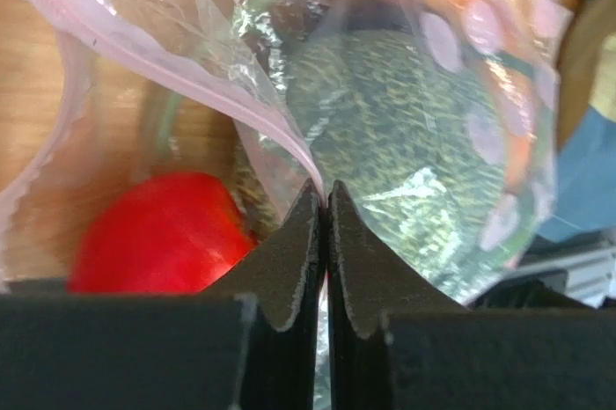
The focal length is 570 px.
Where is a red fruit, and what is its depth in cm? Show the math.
Pixel: (165, 242)
Endpoints: (86, 233), (243, 233)
Span in pixels = 243 − 86 = 157 px
Actual span ≈ 6.0 cm
Depth = focal length × actual span ÷ span in pixels = 570 × 6.0 ÷ 157 = 21.8 cm
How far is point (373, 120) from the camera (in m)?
0.231
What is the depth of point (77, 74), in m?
0.224
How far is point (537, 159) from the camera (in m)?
0.300
